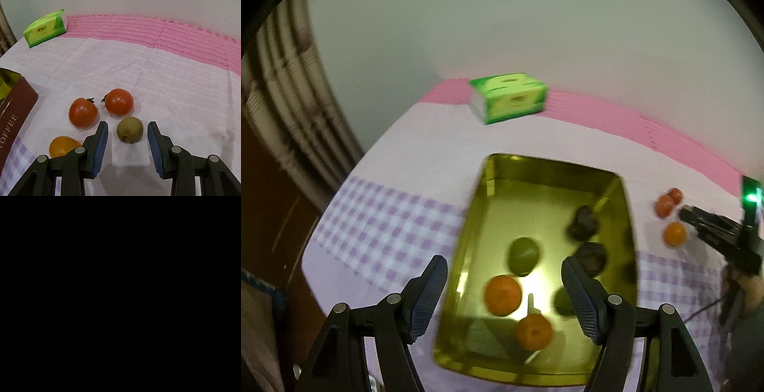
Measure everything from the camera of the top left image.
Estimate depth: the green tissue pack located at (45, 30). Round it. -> 0.29 m
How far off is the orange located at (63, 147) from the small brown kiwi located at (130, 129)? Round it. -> 0.07 m
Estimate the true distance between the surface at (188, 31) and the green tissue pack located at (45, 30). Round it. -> 0.38 m
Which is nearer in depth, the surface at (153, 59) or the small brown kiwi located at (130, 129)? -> the small brown kiwi located at (130, 129)
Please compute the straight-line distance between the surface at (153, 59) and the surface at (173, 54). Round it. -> 0.04 m
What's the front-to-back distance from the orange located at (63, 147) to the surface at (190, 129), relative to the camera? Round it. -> 0.02 m
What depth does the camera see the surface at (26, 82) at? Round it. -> 0.16 m
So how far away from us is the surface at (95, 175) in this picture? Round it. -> 0.07 m
